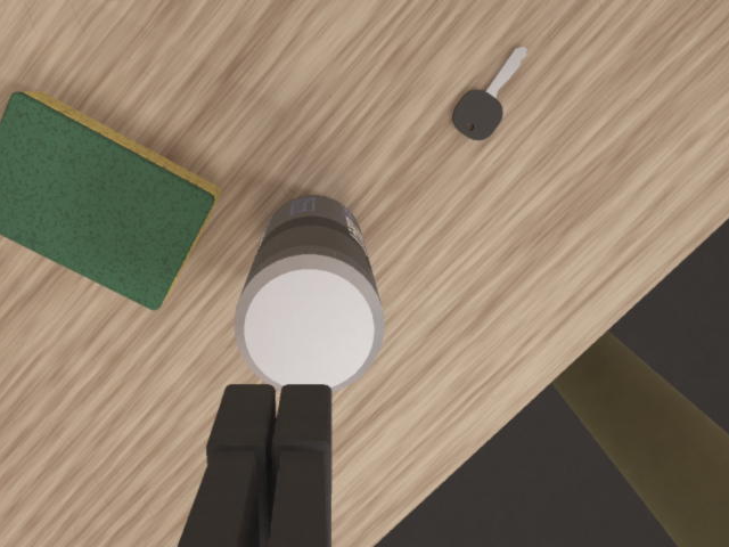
is the key @ column 485, row 103 closer than 7 inches to the camera
no
What is the distance between the sponge @ column 90, row 198 and the can @ column 310, row 299, measured point to point? In inches, please. Digits only.
6.0
Give me the depth of the can @ column 310, row 299. In inches, please. Digits only.
8.8
Say the depth of the sponge @ column 90, row 198. In inches, please. Digits only.
12.3
What's the distance to point column 168, row 139 from the camera position? In inches, please. Digits only.
13.2
Please report the distance between the lens and point column 120, row 514. In inches, please. Digits only.
15.5
